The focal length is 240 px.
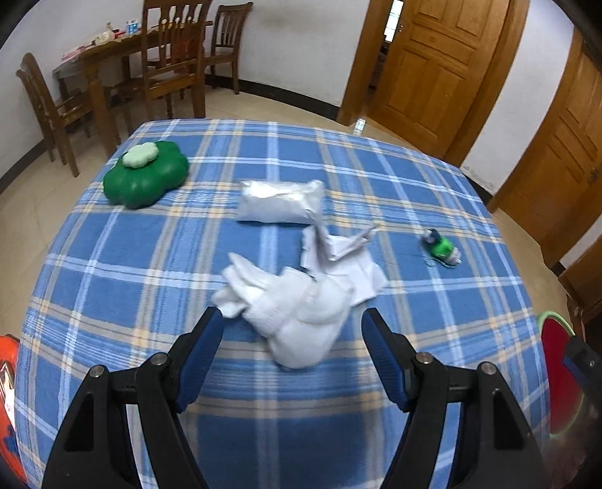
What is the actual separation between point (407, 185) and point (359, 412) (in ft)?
0.84

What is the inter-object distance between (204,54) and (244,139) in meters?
1.27

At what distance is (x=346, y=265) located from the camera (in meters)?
0.17

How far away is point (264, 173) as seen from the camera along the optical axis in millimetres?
238

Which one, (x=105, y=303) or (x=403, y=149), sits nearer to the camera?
(x=105, y=303)

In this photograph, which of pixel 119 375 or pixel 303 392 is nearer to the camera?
pixel 119 375

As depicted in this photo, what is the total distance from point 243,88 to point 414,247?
223.5cm

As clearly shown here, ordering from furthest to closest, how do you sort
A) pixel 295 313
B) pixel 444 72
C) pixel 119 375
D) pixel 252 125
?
pixel 444 72, pixel 252 125, pixel 295 313, pixel 119 375

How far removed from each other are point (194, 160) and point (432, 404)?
28.2 centimetres

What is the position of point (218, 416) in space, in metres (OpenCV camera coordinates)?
(-0.047, 0.099, 0.105)

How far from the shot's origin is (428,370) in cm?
6.6

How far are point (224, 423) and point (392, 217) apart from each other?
0.23 meters

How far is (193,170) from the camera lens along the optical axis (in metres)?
0.23

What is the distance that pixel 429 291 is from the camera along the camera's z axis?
182 mm

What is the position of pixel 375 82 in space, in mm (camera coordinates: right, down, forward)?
(680, -1468, 1721)

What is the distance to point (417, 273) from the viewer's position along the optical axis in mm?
192

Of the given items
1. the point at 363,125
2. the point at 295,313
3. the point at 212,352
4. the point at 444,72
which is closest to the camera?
the point at 212,352

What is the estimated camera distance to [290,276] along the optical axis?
128 mm

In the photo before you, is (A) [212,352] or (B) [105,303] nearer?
(A) [212,352]

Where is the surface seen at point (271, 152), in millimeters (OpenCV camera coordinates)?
(-34, -108, 265)

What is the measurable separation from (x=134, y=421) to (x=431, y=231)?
0.28m

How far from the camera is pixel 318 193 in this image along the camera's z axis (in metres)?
0.19

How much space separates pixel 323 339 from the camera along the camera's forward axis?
4.77 inches
